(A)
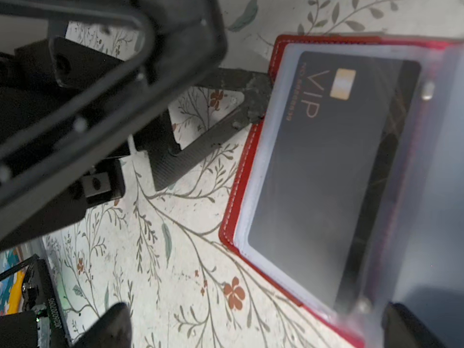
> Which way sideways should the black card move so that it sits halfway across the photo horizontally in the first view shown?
left
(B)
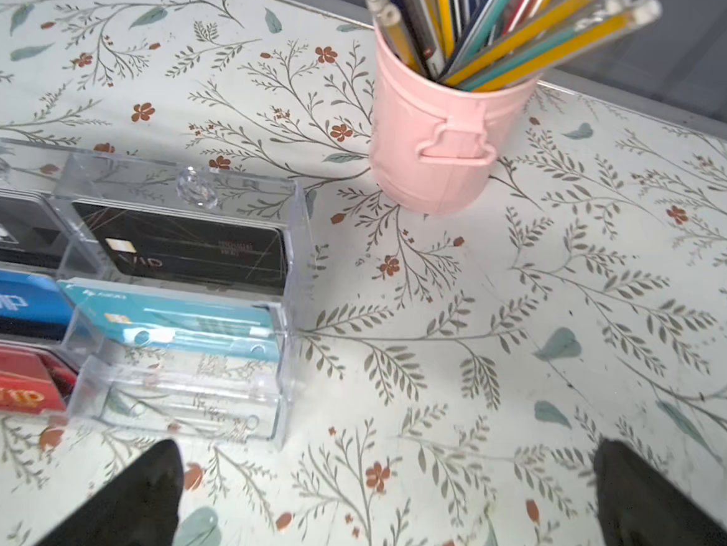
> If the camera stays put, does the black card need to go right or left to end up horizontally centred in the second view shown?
right
